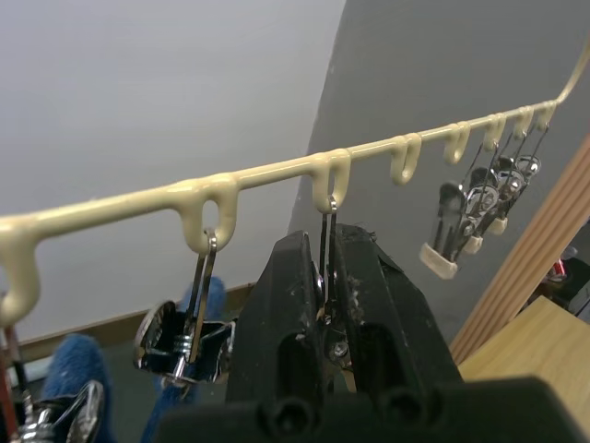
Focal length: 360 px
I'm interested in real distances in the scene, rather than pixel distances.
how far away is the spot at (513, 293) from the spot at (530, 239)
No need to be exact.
Roughly 7 cm

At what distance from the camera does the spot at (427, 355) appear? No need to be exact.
Roughly 6 cm

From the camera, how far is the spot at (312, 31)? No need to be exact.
Roughly 77 cm

